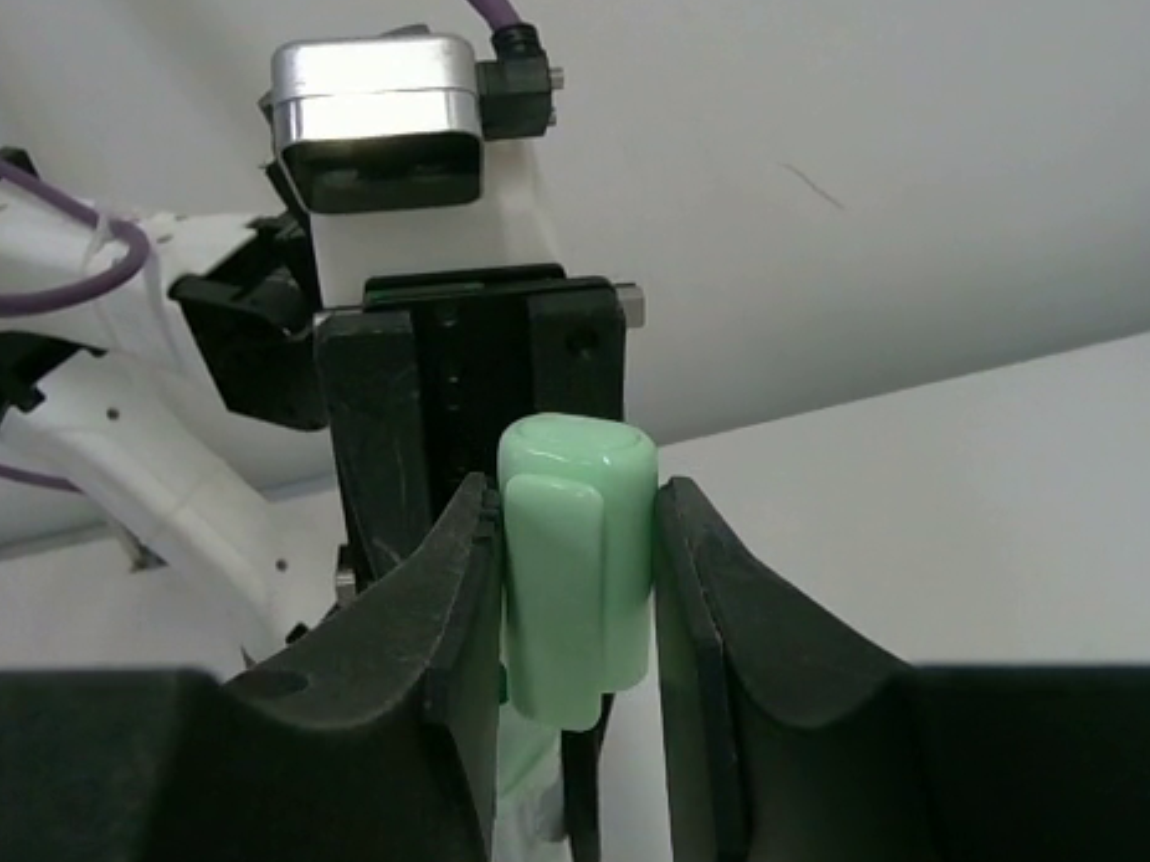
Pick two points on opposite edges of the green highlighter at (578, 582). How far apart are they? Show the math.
Physical size ≈ 4.6 cm
Endpoints: (578, 418), (578, 729)
Size in pixels = 729 − 418 = 311 px
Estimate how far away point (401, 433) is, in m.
0.223
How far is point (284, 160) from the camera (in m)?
0.200
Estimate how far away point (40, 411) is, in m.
0.484
